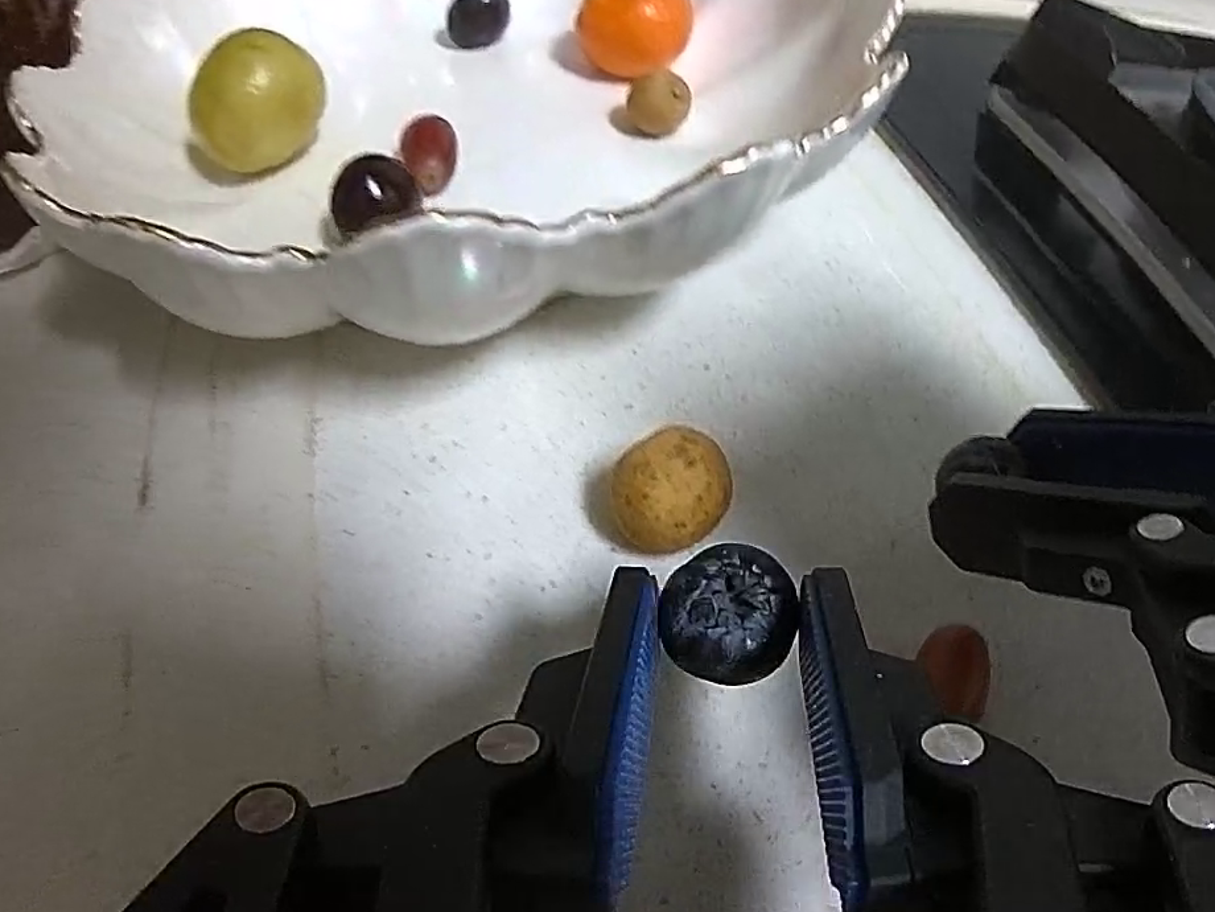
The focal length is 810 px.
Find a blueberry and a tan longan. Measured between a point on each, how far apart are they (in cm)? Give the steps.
Blueberry: pixel (728, 631), depth ~ 11.5 cm
Tan longan: pixel (672, 488), depth ~ 16.1 cm
Gap across the image ~ 1.9 cm
Depth gap = 16.1 - 11.5 = 4.6 cm
Distance = sqrt(gap across the image**2 + depth gap**2) = sqrt(1.9**2 + 4.6**2) = 5.0 cm
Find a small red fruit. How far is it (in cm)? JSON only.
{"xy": [956, 666], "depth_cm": 15.1}
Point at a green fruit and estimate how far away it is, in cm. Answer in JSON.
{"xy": [256, 102], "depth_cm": 21.2}
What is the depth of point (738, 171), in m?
0.15
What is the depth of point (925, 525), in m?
0.19
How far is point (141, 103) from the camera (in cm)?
21.6
